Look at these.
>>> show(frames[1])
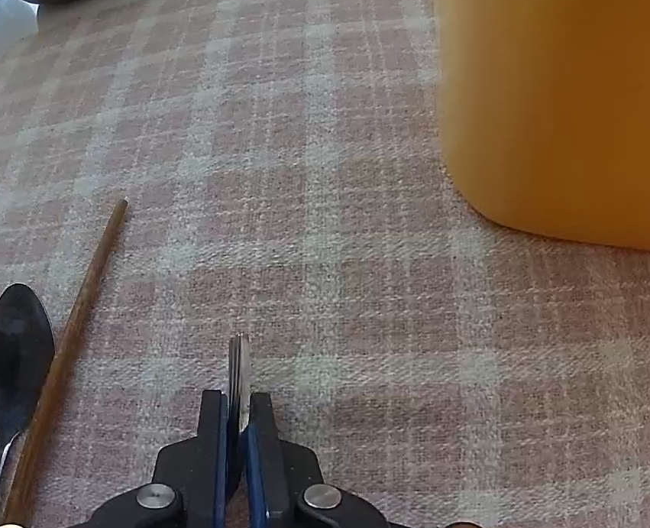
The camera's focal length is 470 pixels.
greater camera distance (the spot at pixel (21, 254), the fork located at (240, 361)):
The spot at pixel (21, 254).
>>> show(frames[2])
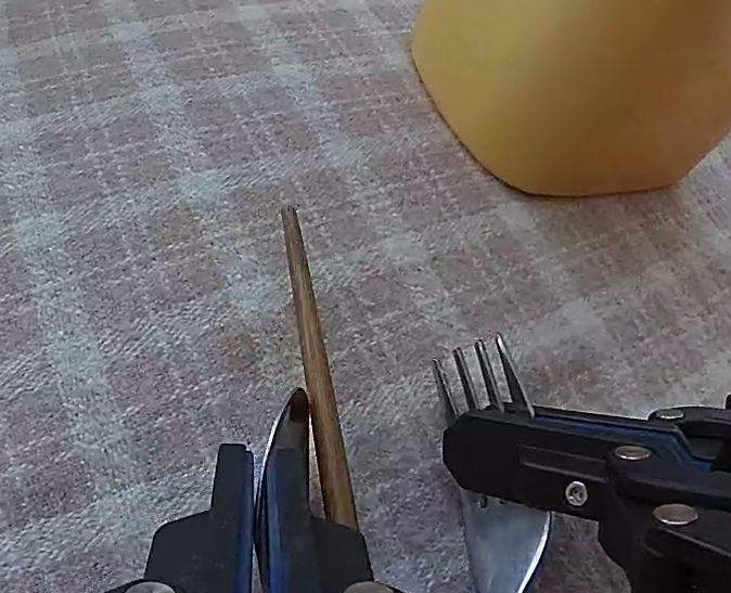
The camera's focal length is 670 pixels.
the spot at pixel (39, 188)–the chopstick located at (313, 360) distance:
9.0 centimeters.
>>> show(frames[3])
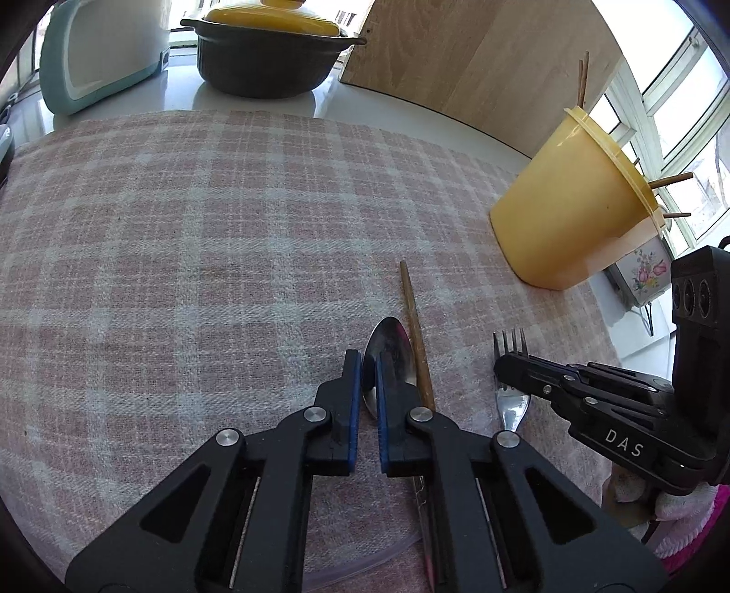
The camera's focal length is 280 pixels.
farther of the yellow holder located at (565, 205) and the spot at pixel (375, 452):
The yellow holder located at (565, 205).
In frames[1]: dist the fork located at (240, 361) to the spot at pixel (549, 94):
10.5 centimeters.
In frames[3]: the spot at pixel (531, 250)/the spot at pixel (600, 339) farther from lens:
The spot at pixel (600, 339).
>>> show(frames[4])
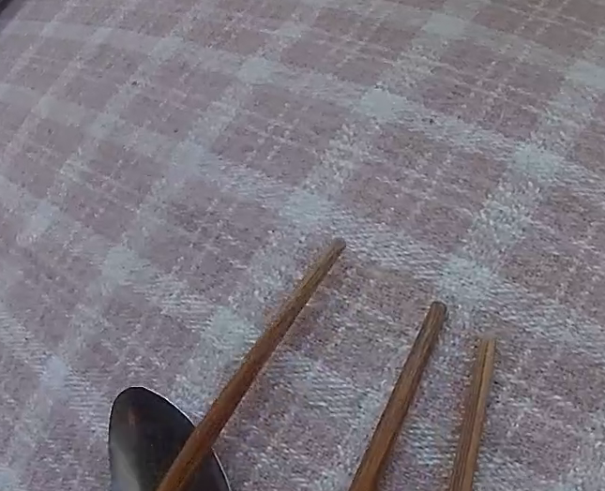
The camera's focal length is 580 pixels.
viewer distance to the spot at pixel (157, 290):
16.5 centimeters.
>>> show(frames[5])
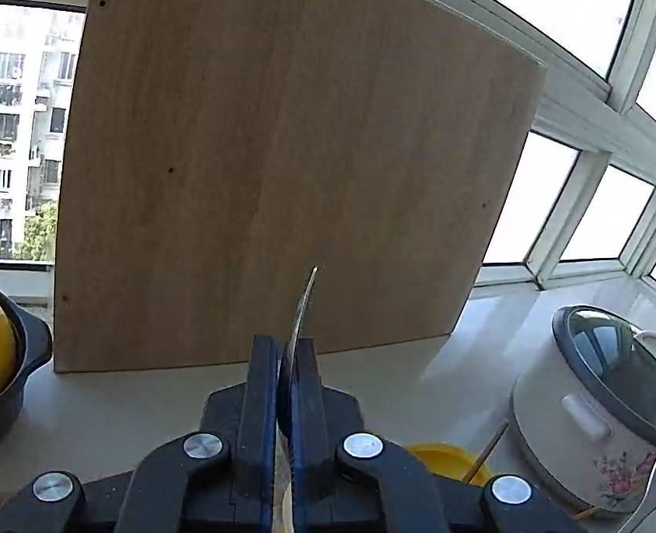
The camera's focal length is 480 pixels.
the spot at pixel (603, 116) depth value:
76.6 centimeters.
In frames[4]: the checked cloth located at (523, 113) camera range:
15.1 centimeters.
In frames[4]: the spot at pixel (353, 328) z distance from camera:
14.0 centimeters.
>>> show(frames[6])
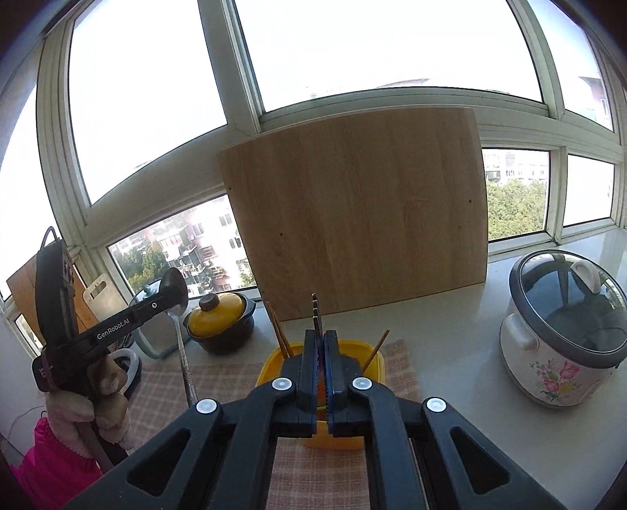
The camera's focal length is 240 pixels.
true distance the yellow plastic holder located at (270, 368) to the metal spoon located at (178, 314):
13.5 centimeters.
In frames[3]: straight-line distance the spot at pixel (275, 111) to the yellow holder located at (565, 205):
25.4 centimeters.
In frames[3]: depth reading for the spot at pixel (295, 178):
17.3 centimeters.
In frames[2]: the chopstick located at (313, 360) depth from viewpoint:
15.2 centimeters.
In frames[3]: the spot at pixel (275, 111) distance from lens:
20.9 centimeters.
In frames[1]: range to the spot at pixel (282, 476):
8.5 centimeters.
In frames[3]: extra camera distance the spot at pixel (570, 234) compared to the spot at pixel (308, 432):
10.0 centimeters.
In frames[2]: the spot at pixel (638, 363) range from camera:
19.9 centimeters.
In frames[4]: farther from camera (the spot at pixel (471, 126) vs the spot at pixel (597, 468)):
The spot at pixel (471, 126).
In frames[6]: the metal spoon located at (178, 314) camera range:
21.9 centimeters.
